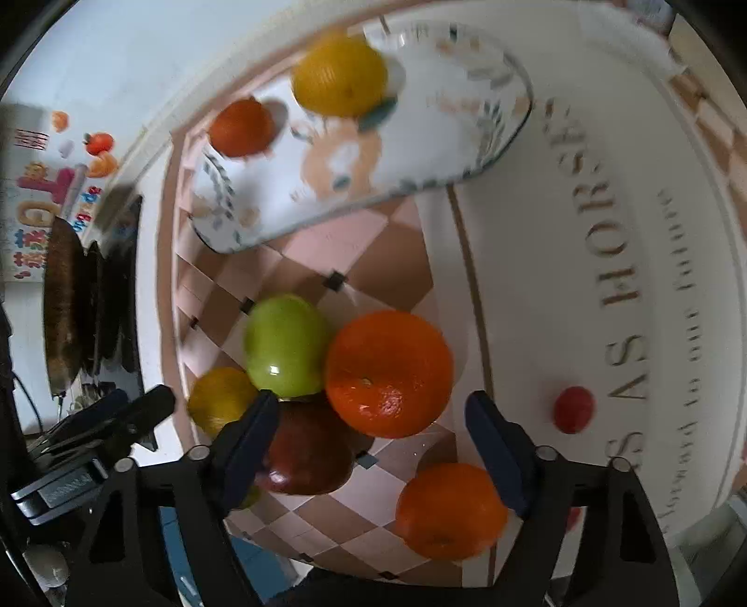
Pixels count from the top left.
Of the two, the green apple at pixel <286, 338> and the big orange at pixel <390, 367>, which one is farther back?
I think the green apple.
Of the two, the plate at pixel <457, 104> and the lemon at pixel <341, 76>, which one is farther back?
I think the plate.
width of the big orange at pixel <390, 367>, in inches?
Just about 2.4 in.
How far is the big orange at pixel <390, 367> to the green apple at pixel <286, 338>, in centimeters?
Roughly 5.7 cm in a straight line.
